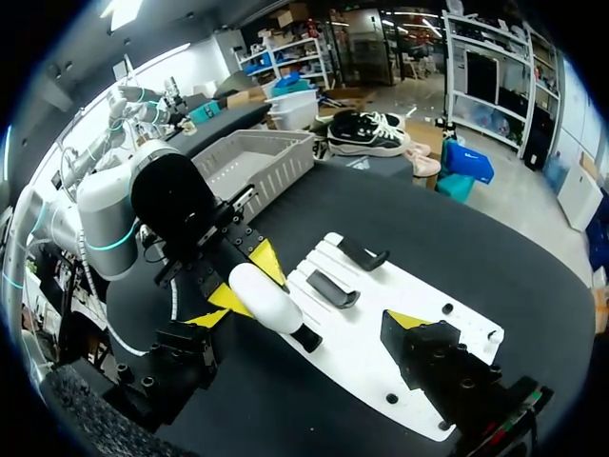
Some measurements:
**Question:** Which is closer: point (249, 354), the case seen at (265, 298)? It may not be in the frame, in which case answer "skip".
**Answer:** the case seen at (265, 298)

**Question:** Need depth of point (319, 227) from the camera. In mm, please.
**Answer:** 329 mm

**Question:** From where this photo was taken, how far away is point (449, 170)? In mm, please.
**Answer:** 954 mm

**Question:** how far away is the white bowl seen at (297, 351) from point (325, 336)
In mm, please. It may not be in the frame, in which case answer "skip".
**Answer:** skip

